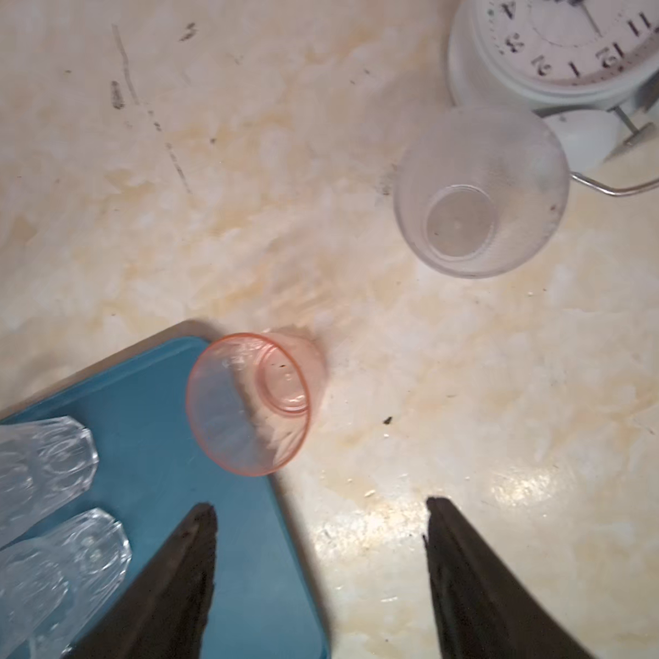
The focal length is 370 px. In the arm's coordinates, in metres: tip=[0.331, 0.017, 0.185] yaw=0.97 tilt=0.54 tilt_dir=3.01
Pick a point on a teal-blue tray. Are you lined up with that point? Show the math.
Teal-blue tray: at (157, 474)
Where the gripper would land: (382, 405)
Gap right in the image ≈ -0.183 m
Gap up in the image ≈ -0.064 m
Image right, in the arm's axes = (cos(yaw), sin(yaw)) = (cos(0.97), sin(0.97)) = (0.565, 0.825)
Image up, in the arm's axes = (-sin(yaw), cos(yaw)) = (-0.825, 0.565)
Move = gap right * image right + gap up * image up = -0.183 * (0.565, 0.825) + (-0.064) * (-0.825, 0.565) = (-0.051, -0.187) m
Target = tip + move = (0.331, 0.017) + (-0.051, -0.187) = (0.280, -0.170) m
Distance to move = sqrt((-0.051)^2 + (-0.187)^2) = 0.194 m
Lined up (within 0.02 m)? 0.194 >= 0.02, so no
